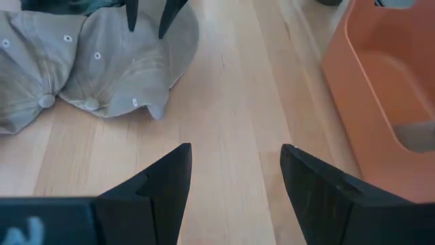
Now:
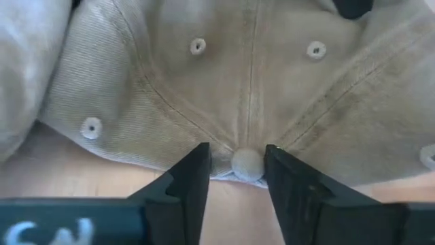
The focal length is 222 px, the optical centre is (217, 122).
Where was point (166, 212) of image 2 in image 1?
on the gripper
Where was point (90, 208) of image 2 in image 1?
on the gripper
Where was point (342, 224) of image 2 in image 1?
on the gripper
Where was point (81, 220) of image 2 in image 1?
on the gripper
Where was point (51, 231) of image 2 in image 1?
on the gripper
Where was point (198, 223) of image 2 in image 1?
on the gripper
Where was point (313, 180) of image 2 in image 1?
on the gripper
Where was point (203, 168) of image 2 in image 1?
on the gripper
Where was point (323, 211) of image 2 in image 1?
on the gripper
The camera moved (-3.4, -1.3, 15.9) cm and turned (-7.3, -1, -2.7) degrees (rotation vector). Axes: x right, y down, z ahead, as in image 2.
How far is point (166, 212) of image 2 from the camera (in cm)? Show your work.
In image 1: it moves with the camera, so can't triangulate
Depth ≈ 4.3 cm
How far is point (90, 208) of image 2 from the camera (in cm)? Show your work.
In image 1: it moves with the camera, so can't triangulate
Depth ≈ 3.4 cm
